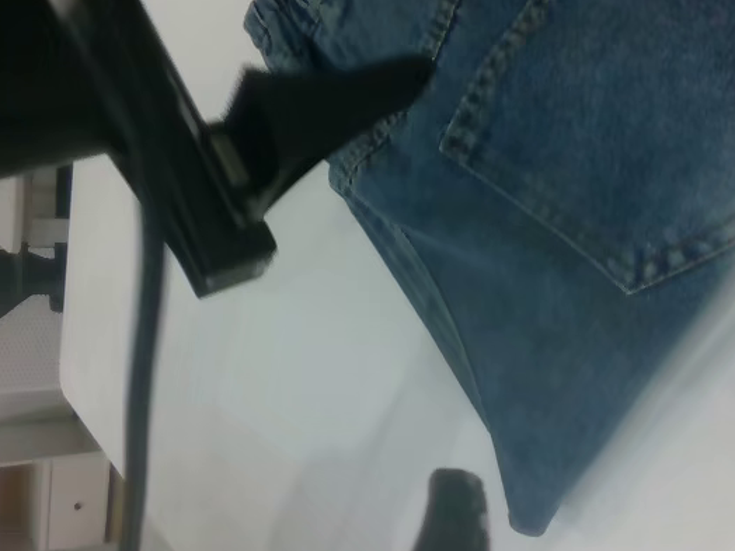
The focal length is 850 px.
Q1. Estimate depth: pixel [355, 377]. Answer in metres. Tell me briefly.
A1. That's 0.48 m.

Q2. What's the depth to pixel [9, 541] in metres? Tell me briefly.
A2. Depth: 3.29 m.

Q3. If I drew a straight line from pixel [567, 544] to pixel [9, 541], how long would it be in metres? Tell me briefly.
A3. About 3.40 m, straight-line.

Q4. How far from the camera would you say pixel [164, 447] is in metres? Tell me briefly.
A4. Pixel [164, 447] sits about 0.71 m away.

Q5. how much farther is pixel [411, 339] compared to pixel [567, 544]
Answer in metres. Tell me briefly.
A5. 0.08 m.

